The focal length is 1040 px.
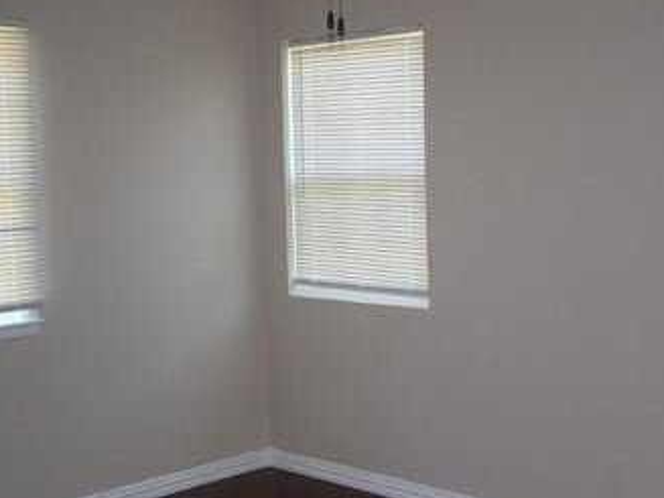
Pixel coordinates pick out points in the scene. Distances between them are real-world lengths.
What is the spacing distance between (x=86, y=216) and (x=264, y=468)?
1.56 m

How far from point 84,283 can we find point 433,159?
1.61 meters

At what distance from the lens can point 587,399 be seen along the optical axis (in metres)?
3.94

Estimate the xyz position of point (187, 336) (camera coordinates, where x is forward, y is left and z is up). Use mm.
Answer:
(4953, 680, -415)

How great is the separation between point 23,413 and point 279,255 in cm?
144

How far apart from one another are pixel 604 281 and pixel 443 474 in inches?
47.6

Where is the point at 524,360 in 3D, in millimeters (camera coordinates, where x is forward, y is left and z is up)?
(4151, -783, -454)

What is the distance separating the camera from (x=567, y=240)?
396 centimetres

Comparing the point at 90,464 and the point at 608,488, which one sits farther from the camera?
the point at 90,464

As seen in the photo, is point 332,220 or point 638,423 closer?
point 638,423

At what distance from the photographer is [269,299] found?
5219 millimetres

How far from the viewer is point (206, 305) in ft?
16.5

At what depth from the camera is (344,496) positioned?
4728 mm

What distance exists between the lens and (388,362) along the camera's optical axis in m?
4.68

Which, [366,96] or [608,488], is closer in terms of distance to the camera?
[608,488]

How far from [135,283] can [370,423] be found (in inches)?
49.3

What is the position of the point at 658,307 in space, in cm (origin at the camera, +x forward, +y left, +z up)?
(371, -119, -21)

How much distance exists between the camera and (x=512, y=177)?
13.6ft

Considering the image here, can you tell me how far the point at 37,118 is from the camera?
175 inches

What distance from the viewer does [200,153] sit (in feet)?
16.3

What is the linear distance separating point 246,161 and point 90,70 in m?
0.91
